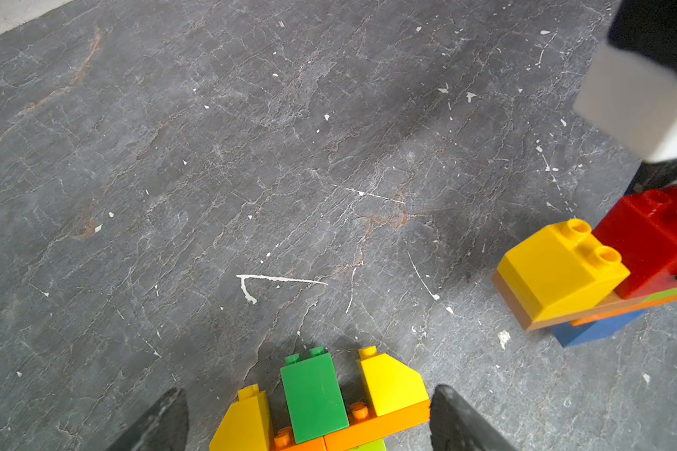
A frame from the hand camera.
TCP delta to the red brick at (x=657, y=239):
15.7 cm right, then 2.5 cm up, then 5.8 cm forward
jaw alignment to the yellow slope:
11.9 cm right, then 1.1 cm up
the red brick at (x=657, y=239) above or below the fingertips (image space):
above
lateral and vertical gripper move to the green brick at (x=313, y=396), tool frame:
0.4 cm right, then 6.7 cm down
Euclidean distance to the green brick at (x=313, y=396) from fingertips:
8.7 cm
